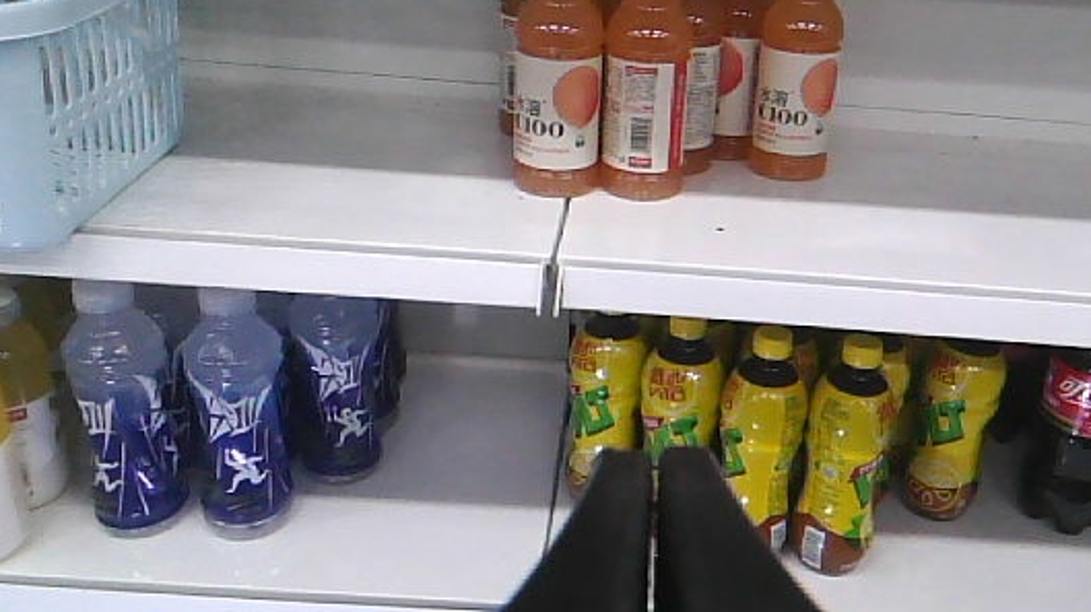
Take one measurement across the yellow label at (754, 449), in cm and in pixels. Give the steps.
Actual span ≈ 5.7 cm
Endpoints: (722, 445), (794, 455)
Span in pixels = √((794 - 722)² + (455 - 445)²) = 73 px
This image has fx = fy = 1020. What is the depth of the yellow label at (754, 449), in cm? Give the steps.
Distance from the camera = focal length × actual span / span in pixels = 1020 × 5.7 / 73 = 79.6 cm
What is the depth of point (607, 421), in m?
0.862
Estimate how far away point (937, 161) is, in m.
0.894
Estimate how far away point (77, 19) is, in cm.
58.1
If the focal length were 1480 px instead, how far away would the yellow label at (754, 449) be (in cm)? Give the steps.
Distance from the camera = focal length × actual span / span in pixels = 1480 × 5.7 / 73 = 115.6 cm
